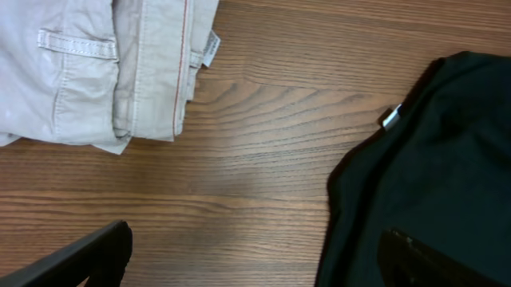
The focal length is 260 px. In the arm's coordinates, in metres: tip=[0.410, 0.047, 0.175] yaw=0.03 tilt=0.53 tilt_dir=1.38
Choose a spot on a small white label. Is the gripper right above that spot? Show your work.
Small white label: at (211, 50)
Spot straight below the gripper: (232, 186)
Error right in the picture ≈ -0.025 m
Error up in the picture ≈ 0.141 m
Picture right, in the arm's axes = (cos(yaw), sin(yaw)) = (cos(0.03), sin(0.03)) = (1.000, 0.030)
Picture up, in the arm's axes = (-sin(yaw), cos(yaw)) = (-0.030, 1.000)
Move = error right × picture right + error up × picture up = -0.025 × (1.000, 0.030) + 0.141 × (-0.030, 1.000) = (-0.029, 0.140) m
Target = tip + move = (0.410, 0.047) + (-0.029, 0.140) = (0.381, 0.187) m
Length of the move = √((-0.029)² + 0.140²) = 0.143 m
Lined up (within 0.02 m)? 0.143 ≥ 0.02, so no
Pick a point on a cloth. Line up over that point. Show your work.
Cloth: at (421, 182)
Spot straight below the gripper: (232, 186)
Error right in the picture ≈ 0.218 m
Error up in the picture ≈ 0.004 m
Picture right, in the arm's axes = (cos(yaw), sin(yaw)) = (cos(0.03), sin(0.03)) = (1.000, 0.030)
Picture up, in the arm's axes = (-sin(yaw), cos(yaw)) = (-0.030, 1.000)
Move = error right × picture right + error up × picture up = 0.218 × (1.000, 0.030) + 0.004 × (-0.030, 1.000) = (0.218, 0.011) m
Target = tip + move = (0.410, 0.047) + (0.218, 0.011) = (0.628, 0.058) m
Length of the move = √(0.218² + 0.011²) = 0.218 m
Lined up already (within 0.02 m)? 0.218 ≥ 0.02, so no
